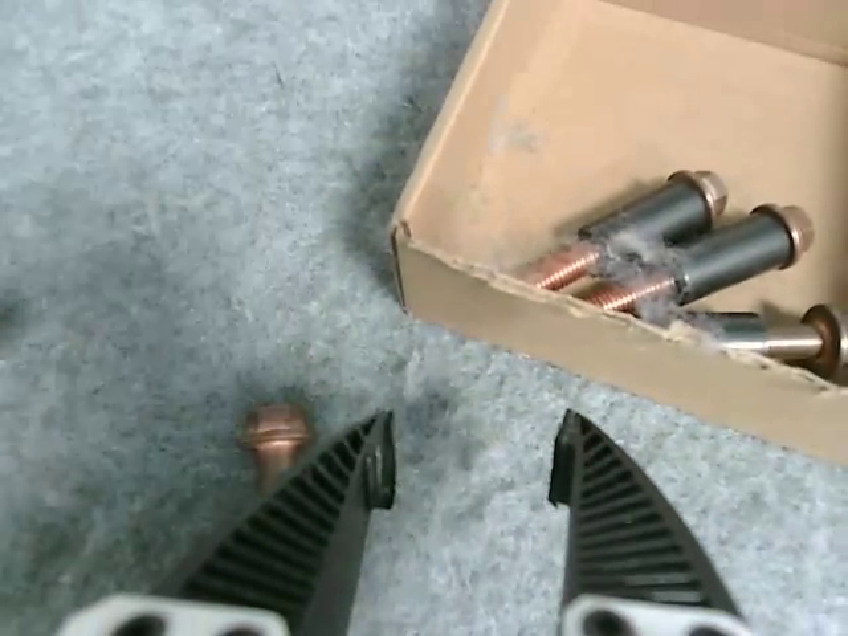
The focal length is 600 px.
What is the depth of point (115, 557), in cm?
15.1
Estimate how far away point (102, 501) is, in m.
0.156
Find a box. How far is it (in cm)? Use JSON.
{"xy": [581, 100], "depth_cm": 21.3}
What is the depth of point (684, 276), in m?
0.168
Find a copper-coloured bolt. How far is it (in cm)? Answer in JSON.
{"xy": [278, 433], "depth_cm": 15.3}
